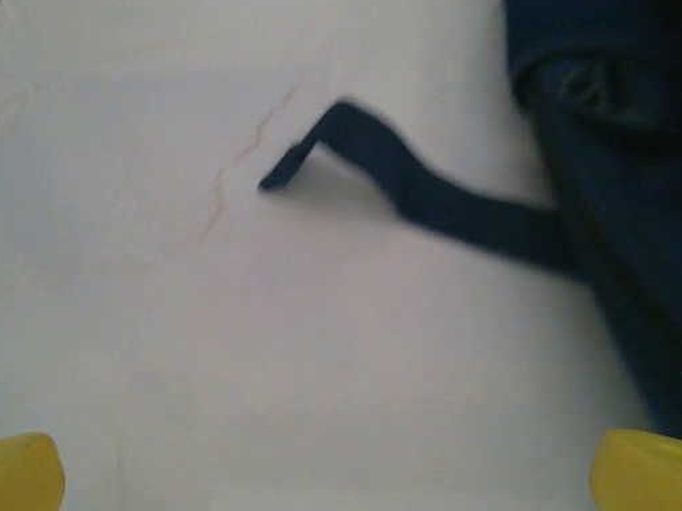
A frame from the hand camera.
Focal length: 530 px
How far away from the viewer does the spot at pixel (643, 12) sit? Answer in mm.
177 millimetres
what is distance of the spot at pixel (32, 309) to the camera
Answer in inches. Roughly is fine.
7 inches
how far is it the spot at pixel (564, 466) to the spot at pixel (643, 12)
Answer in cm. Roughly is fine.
15 centimetres
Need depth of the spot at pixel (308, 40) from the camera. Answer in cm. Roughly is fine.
26 centimetres
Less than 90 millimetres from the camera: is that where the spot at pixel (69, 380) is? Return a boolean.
false
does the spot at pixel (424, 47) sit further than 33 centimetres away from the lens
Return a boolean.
false
